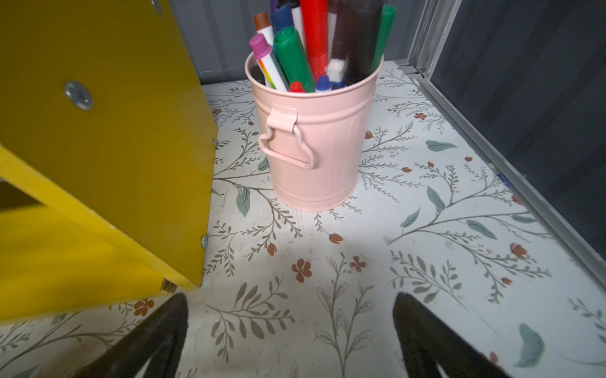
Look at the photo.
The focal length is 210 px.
[INFO] 3D distance between the spot at [454, 96] and the spot at [370, 72]: 32 cm
[INFO] camera-to-spot at [464, 128] distance: 30 cm
[INFO] closer: the spot at [414, 352] or the spot at [454, 96]: the spot at [414, 352]
[INFO] the spot at [527, 27] or the spot at [370, 72] nearer camera: the spot at [370, 72]
[INFO] depth at the spot at [441, 51]: 38 cm
